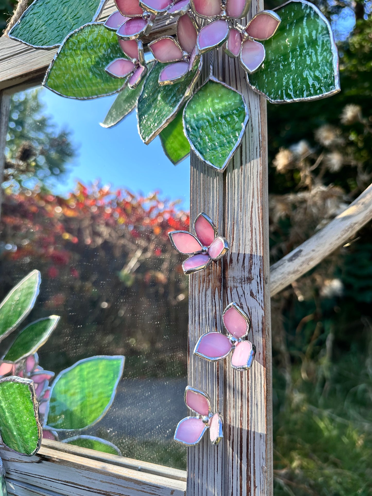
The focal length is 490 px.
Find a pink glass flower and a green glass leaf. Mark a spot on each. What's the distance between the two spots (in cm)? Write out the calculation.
Pink glass flower: pixel (177, 51), depth ~ 35.8 cm
Green glass leaf: pixel (215, 122), depth ~ 35.2 cm
Difference across the image ~ 6.0 cm
Depth difference = 35.8 - 35.2 = 0.6 cm
Total distance = sqrt(difference across the image**2 + depth difference**2) = sqrt(6.0**2 + 0.6**2) = 6.0 cm
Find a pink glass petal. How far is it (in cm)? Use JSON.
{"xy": [186, 33], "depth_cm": 35.2}
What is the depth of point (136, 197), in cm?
41.8
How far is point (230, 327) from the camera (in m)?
0.333
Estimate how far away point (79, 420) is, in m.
0.401
